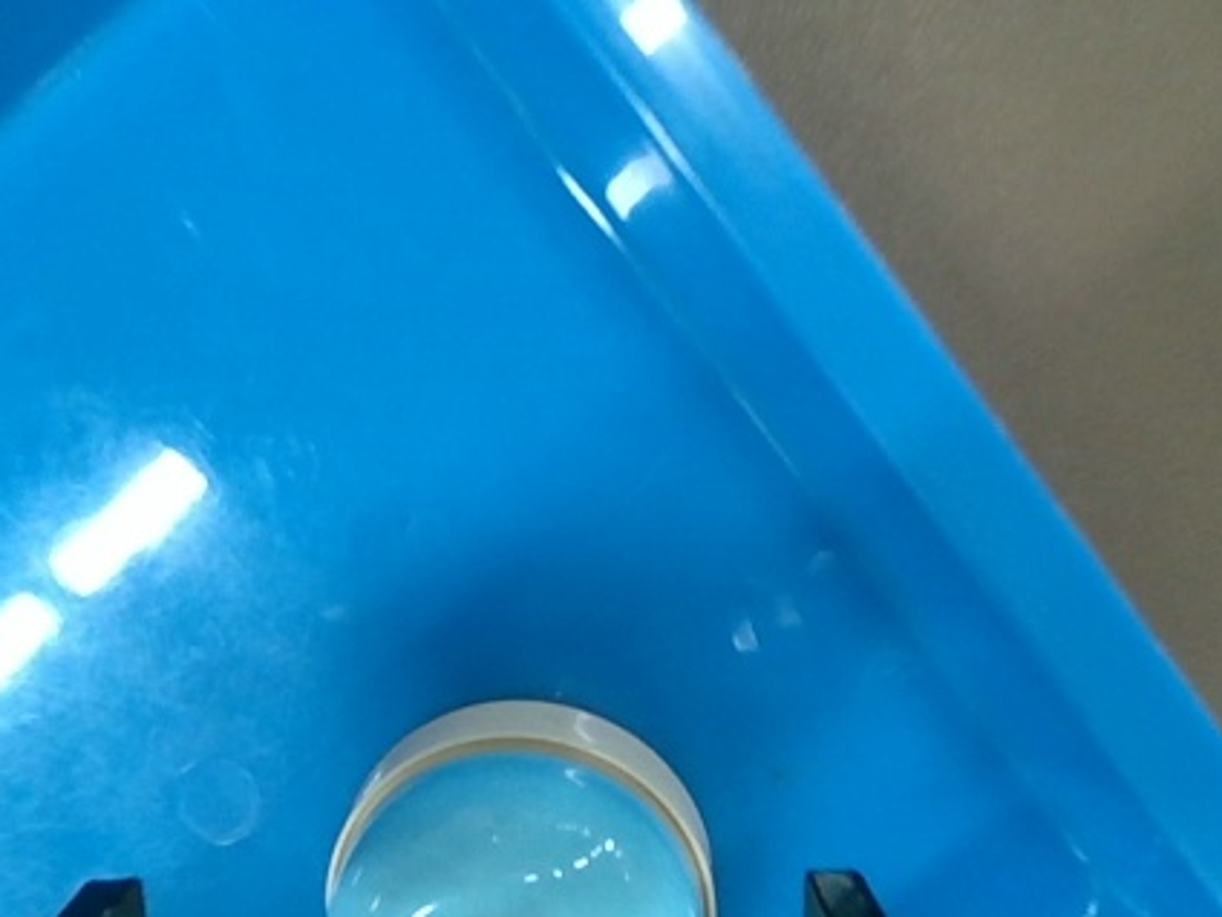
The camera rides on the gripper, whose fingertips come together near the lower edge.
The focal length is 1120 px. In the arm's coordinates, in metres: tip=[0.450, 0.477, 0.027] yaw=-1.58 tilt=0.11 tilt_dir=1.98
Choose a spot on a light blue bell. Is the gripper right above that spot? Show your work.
Light blue bell: at (517, 909)
Where the gripper would land: (474, 895)
Gap right in the image ≈ 0.007 m
Gap up in the image ≈ 0.001 m
Image right, in the arm's axes = (cos(yaw), sin(yaw)) = (cos(-1.58), sin(-1.58)) = (-0.009, -1.000)
Image up, in the arm's axes = (-sin(yaw), cos(yaw)) = (1.000, -0.009)
Move = gap right × image right + gap up × image up = 0.007 × (-0.009, -1.000) + 0.001 × (1.000, -0.009) = (0.001, -0.007) m
Target = tip + move = (0.450, 0.477) + (0.001, -0.007) = (0.451, 0.470) m
Length of the move = √(0.001² + (-0.007)²) = 0.007 m
Lined up (within 0.02 m)? 0.007 < 0.02, so yes
